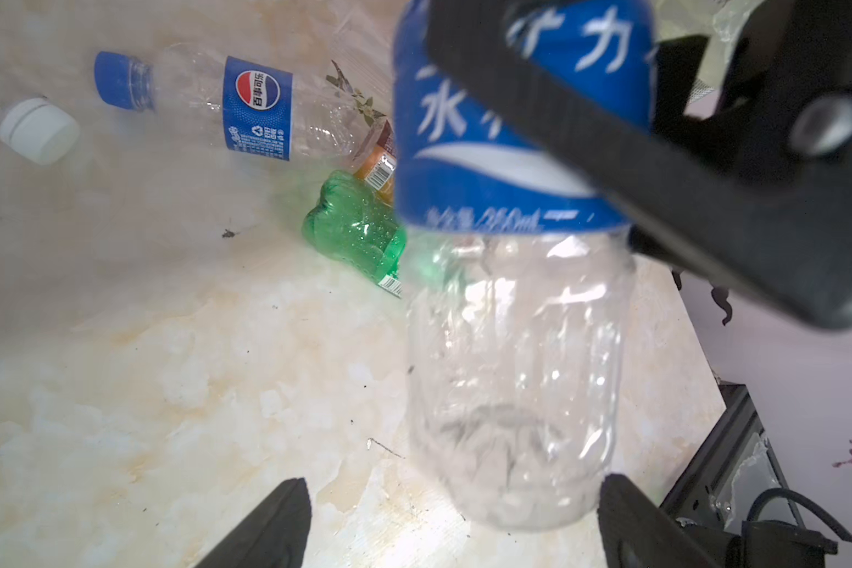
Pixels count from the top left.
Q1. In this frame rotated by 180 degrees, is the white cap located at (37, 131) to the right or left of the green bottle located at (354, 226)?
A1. right

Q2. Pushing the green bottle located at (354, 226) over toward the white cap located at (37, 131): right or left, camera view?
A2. left

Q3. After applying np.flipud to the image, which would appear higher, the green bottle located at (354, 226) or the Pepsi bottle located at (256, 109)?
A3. the green bottle

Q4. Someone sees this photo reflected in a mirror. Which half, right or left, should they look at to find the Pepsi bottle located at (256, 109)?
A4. right

